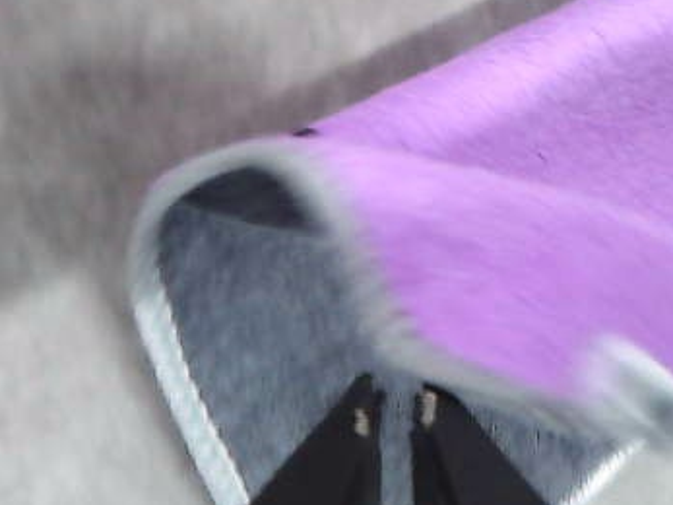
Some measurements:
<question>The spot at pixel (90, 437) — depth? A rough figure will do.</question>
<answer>16 cm</answer>
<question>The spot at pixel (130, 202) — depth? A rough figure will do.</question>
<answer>16 cm</answer>
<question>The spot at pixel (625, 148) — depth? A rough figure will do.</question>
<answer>21 cm</answer>
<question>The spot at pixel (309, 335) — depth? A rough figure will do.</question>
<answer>18 cm</answer>
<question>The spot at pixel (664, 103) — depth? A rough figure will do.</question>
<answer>21 cm</answer>
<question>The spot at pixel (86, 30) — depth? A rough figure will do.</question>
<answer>15 cm</answer>
